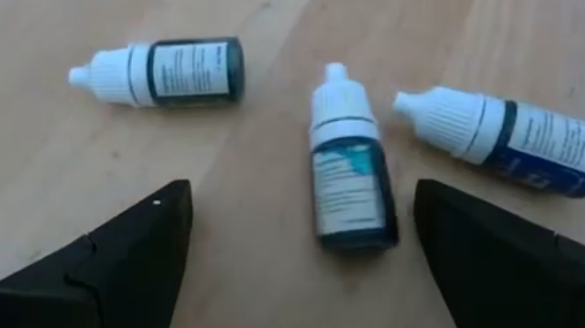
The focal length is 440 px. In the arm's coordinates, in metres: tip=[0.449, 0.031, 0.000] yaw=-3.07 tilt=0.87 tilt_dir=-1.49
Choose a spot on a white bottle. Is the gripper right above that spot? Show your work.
White bottle: at (545, 148)
Going straight down, the gripper lands at: (299, 201)
Offset right in the picture ~ 0.057 m
Offset up in the picture ~ 0.006 m
Picture right, in the arm's axes = (cos(yaw), sin(yaw)) = (cos(-3.07), sin(-3.07)) = (-0.997, -0.072)
Picture up, in the arm's axes = (-sin(yaw), cos(yaw)) = (0.072, -0.997)
Move = offset right * picture right + offset up * picture up = 0.057 * (-0.997, -0.072) + 0.006 * (0.072, -0.997) = (-0.056, -0.010) m
New position = tip + move = (0.449, 0.031) + (-0.056, -0.010) = (0.393, 0.021) m
Distance to move = sqrt((-0.056)**2 + (-0.010)**2) = 0.057 m
Lined up (within 0.02 m)? 0.057 >= 0.02, so no
